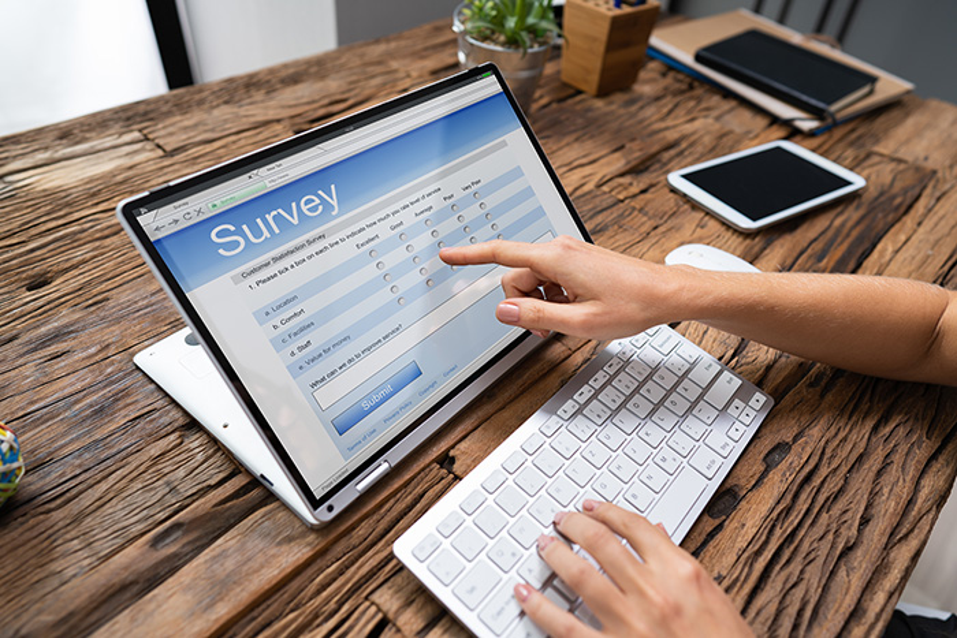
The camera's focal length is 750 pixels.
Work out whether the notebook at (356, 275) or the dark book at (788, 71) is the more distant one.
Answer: dark book
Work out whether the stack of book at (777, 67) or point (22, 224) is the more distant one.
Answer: stack of book at (777, 67)
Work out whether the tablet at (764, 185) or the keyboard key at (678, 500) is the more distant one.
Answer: tablet
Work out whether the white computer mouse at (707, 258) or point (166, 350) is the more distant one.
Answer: white computer mouse at (707, 258)
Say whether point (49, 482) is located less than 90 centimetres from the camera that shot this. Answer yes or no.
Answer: Yes
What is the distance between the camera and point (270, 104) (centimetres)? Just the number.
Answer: 91.4
